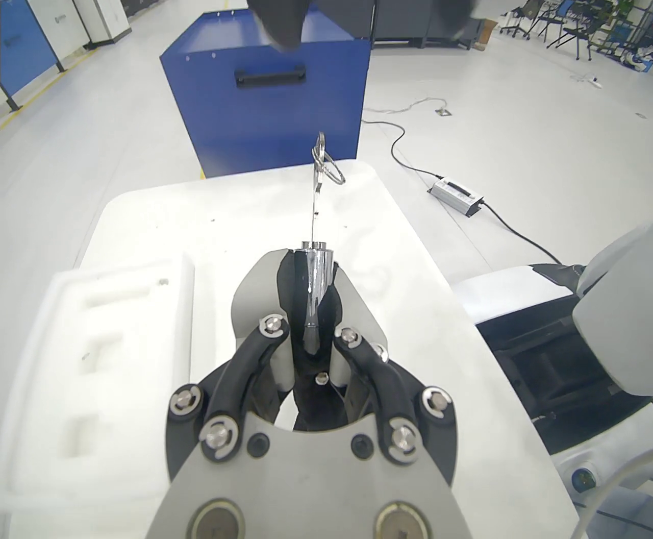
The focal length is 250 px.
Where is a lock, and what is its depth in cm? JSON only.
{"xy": [316, 278], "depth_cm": 10.5}
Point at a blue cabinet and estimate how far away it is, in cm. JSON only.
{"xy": [264, 107], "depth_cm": 51.5}
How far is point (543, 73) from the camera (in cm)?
286.7
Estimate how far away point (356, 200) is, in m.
0.50
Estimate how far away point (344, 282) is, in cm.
10.8
